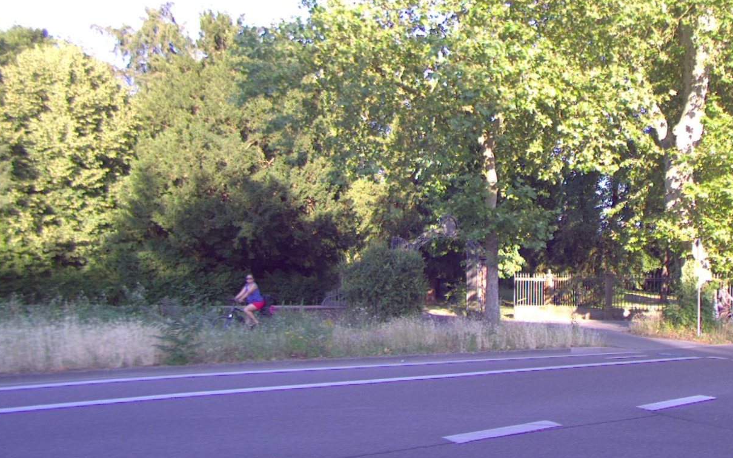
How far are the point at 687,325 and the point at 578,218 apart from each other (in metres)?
25.1

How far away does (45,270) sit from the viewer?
28.0 m

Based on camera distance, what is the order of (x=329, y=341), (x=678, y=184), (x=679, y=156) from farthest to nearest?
(x=678, y=184)
(x=679, y=156)
(x=329, y=341)

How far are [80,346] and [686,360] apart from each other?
11.1 meters

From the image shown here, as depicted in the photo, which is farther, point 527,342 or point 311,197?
point 311,197

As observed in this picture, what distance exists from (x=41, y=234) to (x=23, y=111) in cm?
730

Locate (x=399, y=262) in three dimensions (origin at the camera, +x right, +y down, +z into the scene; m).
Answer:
(1.37, 1.30, 24.13)

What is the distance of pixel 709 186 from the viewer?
16940 millimetres

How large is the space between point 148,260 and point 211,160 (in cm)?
535

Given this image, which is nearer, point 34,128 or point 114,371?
point 114,371

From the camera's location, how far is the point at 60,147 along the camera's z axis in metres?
29.6

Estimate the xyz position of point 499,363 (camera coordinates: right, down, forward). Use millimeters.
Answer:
(2523, 2456, 10969)

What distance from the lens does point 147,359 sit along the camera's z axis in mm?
10302

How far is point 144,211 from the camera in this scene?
2915 centimetres

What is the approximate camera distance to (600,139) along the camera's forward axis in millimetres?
13441

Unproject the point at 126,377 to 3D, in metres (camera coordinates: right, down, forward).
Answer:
(-3.54, 2.15, 9.23)

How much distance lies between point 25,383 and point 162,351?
2187 millimetres

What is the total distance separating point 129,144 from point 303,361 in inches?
981

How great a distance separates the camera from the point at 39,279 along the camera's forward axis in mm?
27497

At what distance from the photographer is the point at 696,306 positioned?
18.3 metres

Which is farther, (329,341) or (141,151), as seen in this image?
(141,151)

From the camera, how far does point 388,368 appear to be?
10184mm

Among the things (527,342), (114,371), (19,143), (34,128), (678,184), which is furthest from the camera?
(19,143)
